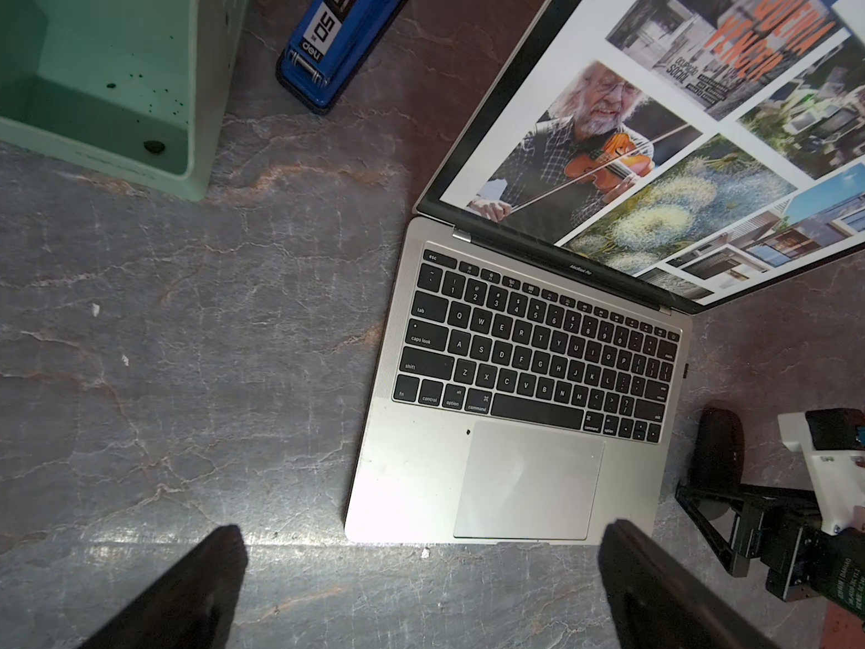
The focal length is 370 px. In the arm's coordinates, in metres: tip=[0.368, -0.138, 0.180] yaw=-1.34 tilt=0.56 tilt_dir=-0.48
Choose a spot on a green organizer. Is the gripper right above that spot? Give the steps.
Green organizer: pixel (96, 81)
Where the gripper would land: (328, 398)
Gap right in the picture ≈ -0.115 m
Gap up in the picture ≈ 0.167 m
Picture right, in the arm's axes = (cos(yaw), sin(yaw)) = (cos(-1.34), sin(-1.34)) = (0.229, -0.973)
Picture up, in the arm's axes = (-sin(yaw), cos(yaw)) = (0.973, 0.229)
Move = gap right × picture right + gap up × picture up = -0.115 × (0.229, -0.973) + 0.167 × (0.973, 0.229) = (0.136, 0.150) m
Goal = tip + move = (0.368, -0.138) + (0.136, 0.150) = (0.504, 0.012) m
Distance to move = √(0.136² + 0.150²) = 0.202 m
Lined up (within 0.02 m)? 0.202 ≥ 0.02, so no
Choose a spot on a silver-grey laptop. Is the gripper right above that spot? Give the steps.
Silver-grey laptop: pixel (654, 176)
Where the gripper would land: (328, 398)
Gap right in the picture ≈ 0.175 m
Gap up in the picture ≈ 0.126 m
Picture right, in the arm's axes = (cos(yaw), sin(yaw)) = (cos(-1.34), sin(-1.34)) = (0.229, -0.973)
Picture up, in the arm's axes = (-sin(yaw), cos(yaw)) = (0.973, 0.229)
Move = gap right × picture right + gap up × picture up = 0.175 × (0.229, -0.973) + 0.126 × (0.973, 0.229) = (0.163, -0.141) m
Goal = tip + move = (0.368, -0.138) + (0.163, -0.141) = (0.531, -0.279) m
Distance to move = √(0.163² + (-0.141)²) = 0.216 m
Lined up (within 0.02 m)? 0.216 ≥ 0.02, so no
